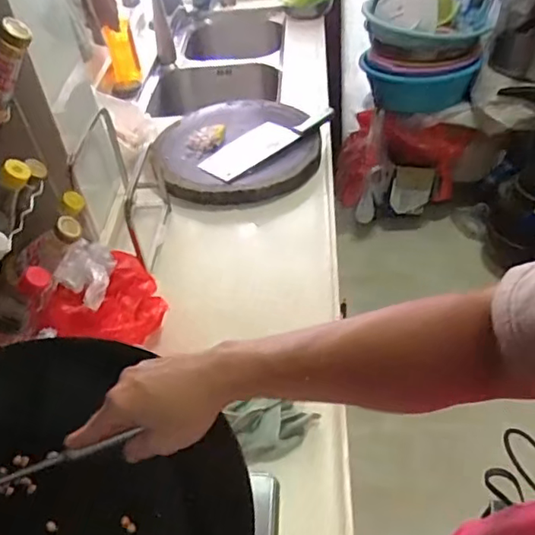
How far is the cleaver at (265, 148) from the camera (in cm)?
121.8
